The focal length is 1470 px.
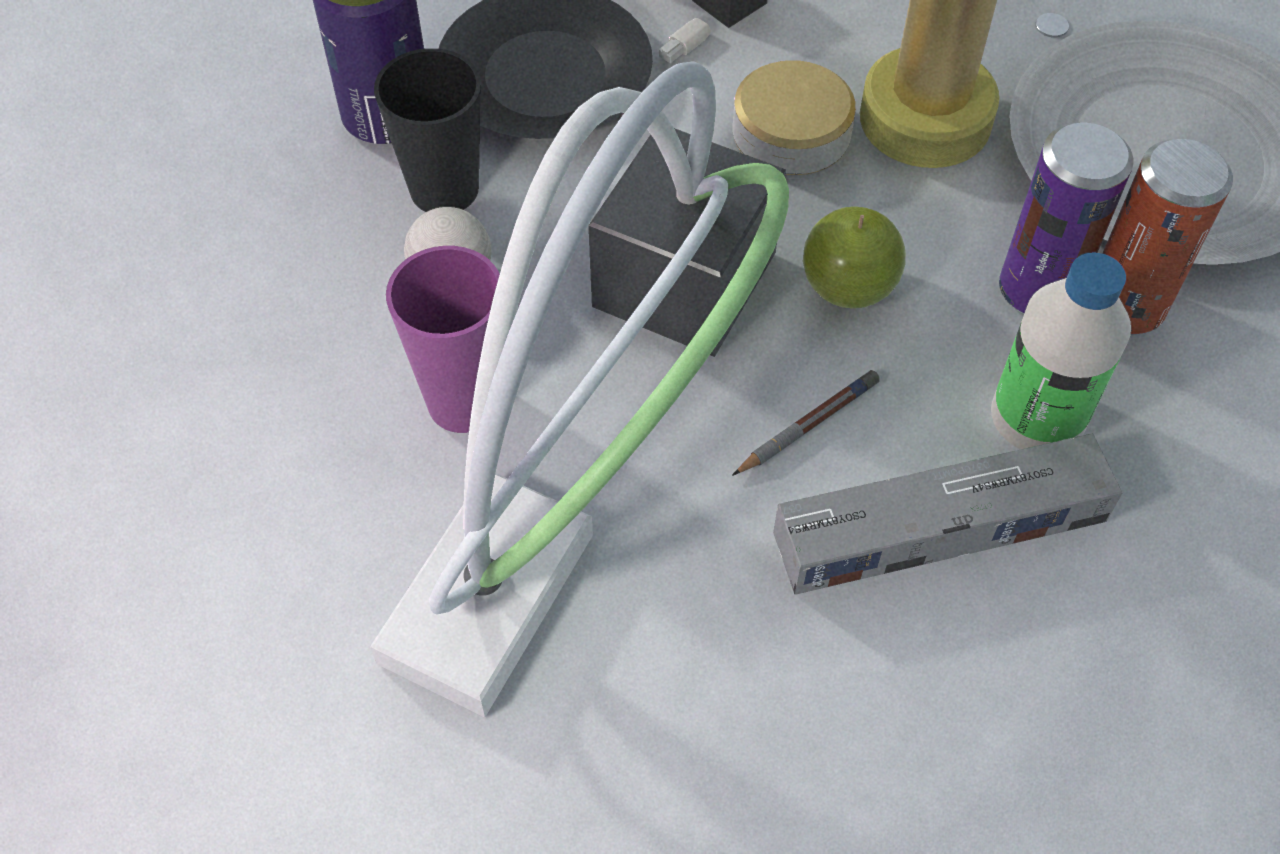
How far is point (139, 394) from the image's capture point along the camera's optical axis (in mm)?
933

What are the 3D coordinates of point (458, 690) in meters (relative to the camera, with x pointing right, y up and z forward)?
(-0.099, -0.143, 0.798)

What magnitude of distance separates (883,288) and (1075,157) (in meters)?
0.143

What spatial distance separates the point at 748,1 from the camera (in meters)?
1.106

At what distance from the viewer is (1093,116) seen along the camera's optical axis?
41.68 inches

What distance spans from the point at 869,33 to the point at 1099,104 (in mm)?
178

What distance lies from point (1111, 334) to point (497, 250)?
16.02 inches

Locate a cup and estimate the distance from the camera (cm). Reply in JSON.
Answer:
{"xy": [444, 307], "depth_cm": 88.7}

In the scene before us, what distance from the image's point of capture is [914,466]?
2.968ft

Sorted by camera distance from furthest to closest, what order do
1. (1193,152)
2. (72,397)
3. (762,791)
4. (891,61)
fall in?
1. (891,61)
2. (72,397)
3. (1193,152)
4. (762,791)

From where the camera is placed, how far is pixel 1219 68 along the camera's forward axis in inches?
42.24

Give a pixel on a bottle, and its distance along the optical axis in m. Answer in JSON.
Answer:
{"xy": [1063, 355], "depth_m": 0.827}

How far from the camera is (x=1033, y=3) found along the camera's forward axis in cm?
112.8

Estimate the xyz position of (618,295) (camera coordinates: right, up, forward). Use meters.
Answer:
(-0.014, 0.085, 0.943)

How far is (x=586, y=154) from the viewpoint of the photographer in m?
1.043

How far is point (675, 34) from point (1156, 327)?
408mm

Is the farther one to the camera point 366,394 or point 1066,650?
point 366,394

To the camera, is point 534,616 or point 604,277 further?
point 604,277

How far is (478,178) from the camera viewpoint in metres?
1.012
